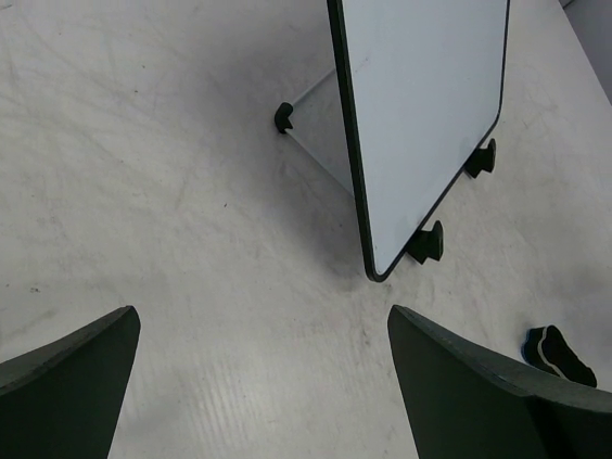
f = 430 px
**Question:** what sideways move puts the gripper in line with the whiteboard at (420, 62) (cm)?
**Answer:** Right: 9.9 cm.

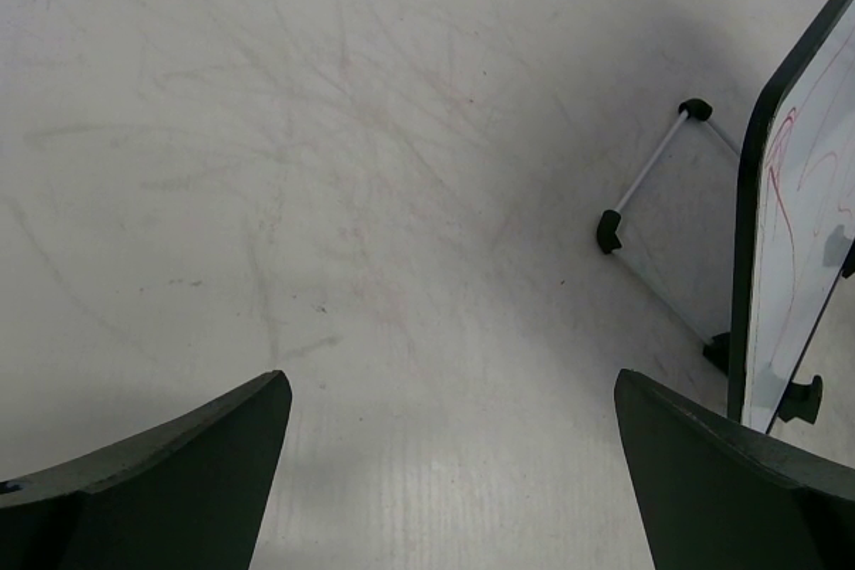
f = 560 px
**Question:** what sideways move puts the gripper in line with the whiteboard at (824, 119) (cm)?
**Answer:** Right: 13.6 cm.

